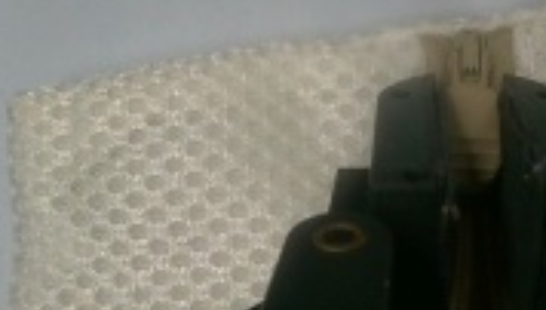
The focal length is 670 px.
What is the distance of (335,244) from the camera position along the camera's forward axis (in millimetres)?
69

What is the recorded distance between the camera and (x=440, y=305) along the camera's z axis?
7.2 centimetres

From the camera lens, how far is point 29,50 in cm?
14.1

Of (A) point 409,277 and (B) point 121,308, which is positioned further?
(B) point 121,308

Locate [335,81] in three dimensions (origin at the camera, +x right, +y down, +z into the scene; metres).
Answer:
(0.012, -0.013, 0.121)

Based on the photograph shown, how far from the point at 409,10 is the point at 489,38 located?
0.023 meters

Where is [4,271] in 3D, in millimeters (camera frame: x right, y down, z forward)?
(-47, 21, 134)

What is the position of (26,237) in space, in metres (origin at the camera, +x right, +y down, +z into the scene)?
(-0.044, 0.015, 0.134)

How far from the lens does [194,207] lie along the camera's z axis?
0.124 m

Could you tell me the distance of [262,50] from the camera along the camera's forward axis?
126mm

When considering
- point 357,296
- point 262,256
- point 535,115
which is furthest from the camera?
point 262,256

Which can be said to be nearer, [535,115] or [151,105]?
[535,115]

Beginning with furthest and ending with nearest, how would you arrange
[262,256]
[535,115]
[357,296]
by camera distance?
[262,256] → [535,115] → [357,296]

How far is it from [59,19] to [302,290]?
0.098 m

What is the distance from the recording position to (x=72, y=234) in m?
0.130

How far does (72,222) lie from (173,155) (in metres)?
0.022

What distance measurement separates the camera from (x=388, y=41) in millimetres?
121

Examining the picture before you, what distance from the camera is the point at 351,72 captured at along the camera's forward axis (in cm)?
12.1

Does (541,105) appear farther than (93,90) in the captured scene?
No

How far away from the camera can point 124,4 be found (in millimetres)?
137

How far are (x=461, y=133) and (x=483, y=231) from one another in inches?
0.56

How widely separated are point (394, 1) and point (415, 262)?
67 mm

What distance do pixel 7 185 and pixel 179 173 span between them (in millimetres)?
34
